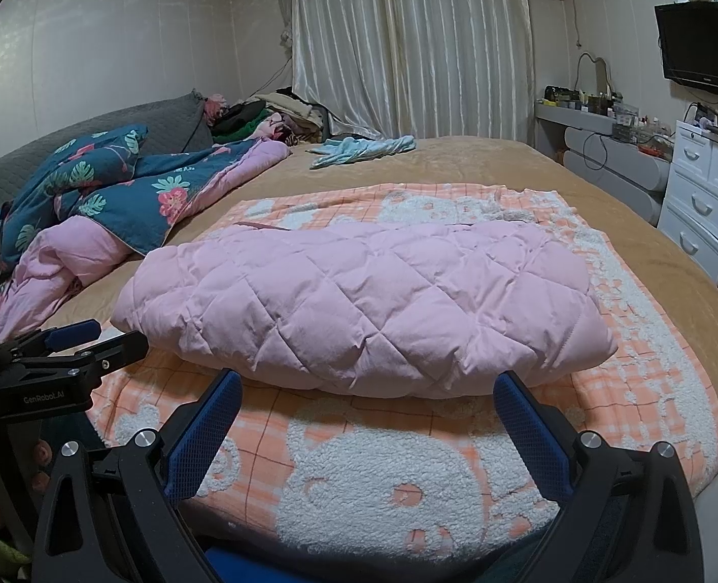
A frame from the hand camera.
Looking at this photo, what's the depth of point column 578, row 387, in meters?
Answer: 0.261
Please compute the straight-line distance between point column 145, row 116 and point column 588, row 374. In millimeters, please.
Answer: 2338
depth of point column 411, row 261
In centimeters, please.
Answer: 32.1
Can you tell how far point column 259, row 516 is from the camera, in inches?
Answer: 9.3
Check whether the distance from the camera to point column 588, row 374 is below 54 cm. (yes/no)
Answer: Yes.
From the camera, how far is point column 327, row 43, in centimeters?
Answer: 217.4
